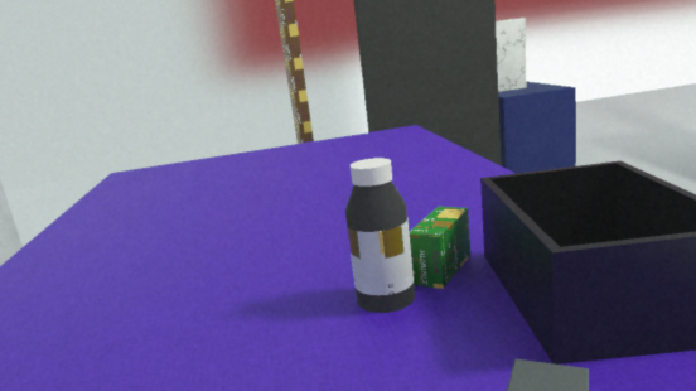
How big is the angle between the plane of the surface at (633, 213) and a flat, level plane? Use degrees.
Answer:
90
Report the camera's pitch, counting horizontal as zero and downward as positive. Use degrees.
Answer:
16
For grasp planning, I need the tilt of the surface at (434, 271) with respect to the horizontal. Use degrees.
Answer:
90
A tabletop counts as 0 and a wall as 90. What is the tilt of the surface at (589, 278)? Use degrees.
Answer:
90
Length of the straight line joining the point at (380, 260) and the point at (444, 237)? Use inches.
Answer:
2.6
